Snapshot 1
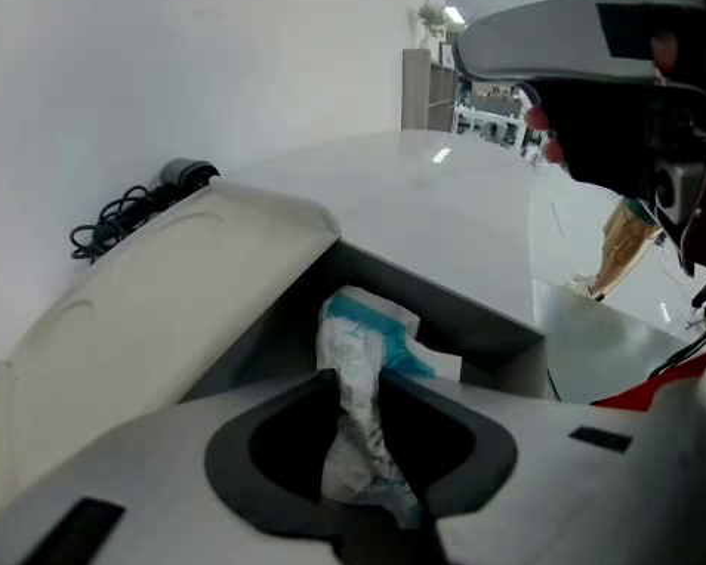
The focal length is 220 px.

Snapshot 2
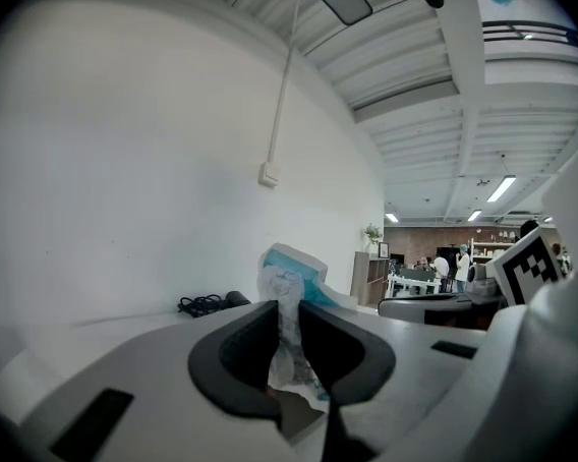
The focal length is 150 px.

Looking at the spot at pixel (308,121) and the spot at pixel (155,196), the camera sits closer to the spot at pixel (155,196).
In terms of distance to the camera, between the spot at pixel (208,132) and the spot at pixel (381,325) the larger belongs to the spot at pixel (208,132).
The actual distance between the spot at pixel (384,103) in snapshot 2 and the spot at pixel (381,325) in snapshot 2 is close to 202.1cm.
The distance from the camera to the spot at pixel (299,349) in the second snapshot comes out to 9.9cm.
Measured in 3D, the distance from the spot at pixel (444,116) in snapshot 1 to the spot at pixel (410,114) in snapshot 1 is 65.5cm.
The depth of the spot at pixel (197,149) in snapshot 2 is 46.3cm.
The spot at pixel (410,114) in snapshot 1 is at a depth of 92.1cm.
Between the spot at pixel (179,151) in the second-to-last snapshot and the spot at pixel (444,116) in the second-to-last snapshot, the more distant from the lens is the spot at pixel (444,116) in the second-to-last snapshot.
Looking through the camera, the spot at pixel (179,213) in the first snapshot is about 15.3cm away.
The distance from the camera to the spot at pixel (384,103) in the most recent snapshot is 117.9cm.
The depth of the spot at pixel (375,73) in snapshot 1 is 64.0cm.
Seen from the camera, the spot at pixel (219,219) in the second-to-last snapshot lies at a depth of 14.1cm.
